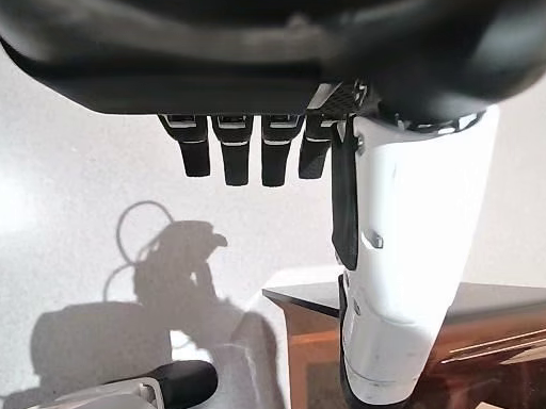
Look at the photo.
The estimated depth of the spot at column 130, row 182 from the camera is 61.6 cm.
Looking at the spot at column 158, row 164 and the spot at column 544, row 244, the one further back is the spot at column 544, row 244.
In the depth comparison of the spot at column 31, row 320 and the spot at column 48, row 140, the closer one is the spot at column 31, row 320.
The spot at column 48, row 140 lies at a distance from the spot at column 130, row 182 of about 16.0 cm.
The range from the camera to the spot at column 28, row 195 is 56.1 cm.
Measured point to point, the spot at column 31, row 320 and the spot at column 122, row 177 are 26.5 cm apart.
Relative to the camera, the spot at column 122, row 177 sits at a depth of 61.4 cm.
